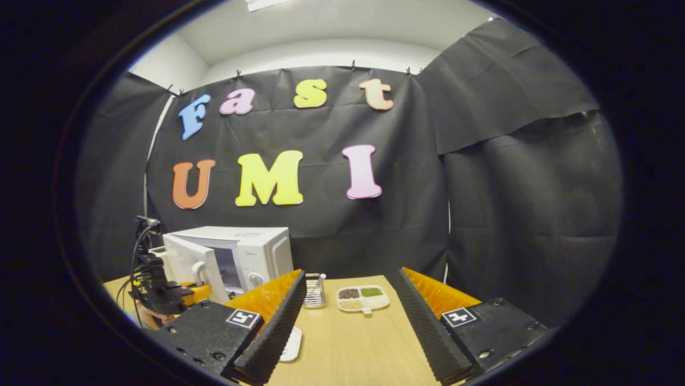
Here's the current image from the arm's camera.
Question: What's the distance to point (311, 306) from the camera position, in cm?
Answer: 47.8

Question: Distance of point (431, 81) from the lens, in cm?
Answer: 88.2

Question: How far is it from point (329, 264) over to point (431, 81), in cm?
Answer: 138.1

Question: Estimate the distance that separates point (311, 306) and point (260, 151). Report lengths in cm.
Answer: 84.5

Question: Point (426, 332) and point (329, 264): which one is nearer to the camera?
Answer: point (426, 332)

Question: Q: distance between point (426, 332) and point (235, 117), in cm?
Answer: 122.3

